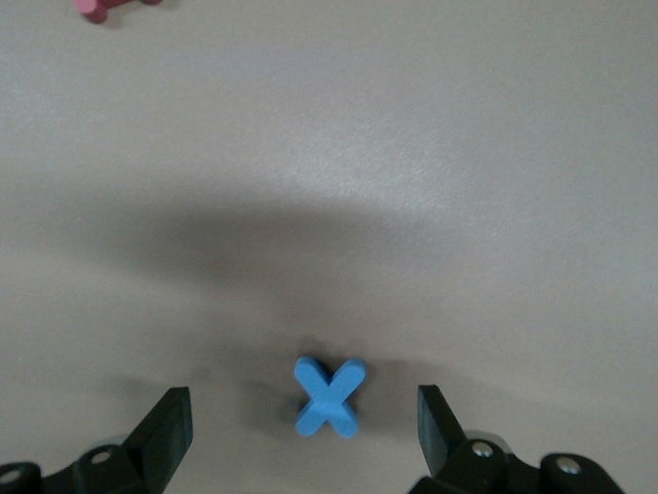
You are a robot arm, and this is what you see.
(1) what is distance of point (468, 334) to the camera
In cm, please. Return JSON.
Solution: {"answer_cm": 17.0}
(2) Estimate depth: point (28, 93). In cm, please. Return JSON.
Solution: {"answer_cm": 15.6}
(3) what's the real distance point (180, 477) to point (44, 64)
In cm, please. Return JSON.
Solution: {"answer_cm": 17.9}
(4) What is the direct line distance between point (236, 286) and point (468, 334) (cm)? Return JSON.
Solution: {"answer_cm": 10.0}
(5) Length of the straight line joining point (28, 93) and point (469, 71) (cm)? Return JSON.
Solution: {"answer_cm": 17.6}
